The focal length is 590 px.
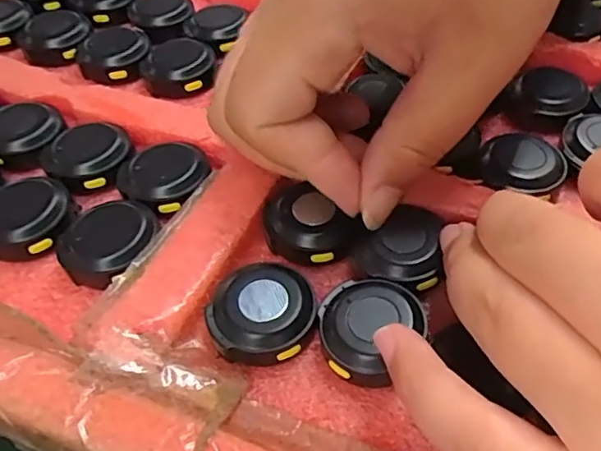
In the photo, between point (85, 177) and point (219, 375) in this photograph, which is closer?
point (219, 375)

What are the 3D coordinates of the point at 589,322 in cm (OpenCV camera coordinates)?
(5.4, 1.8, 10.5)

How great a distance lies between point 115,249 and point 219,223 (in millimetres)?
32

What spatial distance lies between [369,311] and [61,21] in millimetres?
197

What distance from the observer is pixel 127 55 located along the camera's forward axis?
256mm

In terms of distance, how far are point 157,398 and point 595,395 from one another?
4.07 inches

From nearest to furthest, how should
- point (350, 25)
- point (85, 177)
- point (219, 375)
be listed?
point (350, 25) → point (219, 375) → point (85, 177)

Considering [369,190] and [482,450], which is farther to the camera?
[369,190]

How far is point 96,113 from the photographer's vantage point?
0.231 meters

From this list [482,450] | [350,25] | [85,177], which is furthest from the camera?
[85,177]

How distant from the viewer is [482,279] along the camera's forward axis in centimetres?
13.2

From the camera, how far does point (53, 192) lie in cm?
20.9

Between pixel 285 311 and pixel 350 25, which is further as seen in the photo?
pixel 285 311

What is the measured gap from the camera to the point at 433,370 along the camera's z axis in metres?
0.130

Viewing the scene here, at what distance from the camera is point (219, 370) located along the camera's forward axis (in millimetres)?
165

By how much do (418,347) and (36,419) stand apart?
96 mm

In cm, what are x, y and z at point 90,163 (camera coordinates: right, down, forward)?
(-7.2, -2.1, 21.2)

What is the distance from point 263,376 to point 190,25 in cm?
17.3

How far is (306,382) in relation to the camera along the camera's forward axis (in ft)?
0.539

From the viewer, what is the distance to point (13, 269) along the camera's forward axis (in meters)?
0.199

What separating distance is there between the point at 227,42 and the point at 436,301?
15.5cm

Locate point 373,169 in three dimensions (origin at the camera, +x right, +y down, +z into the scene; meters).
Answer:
(0.021, -0.016, 0.169)

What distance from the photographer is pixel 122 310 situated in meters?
0.172
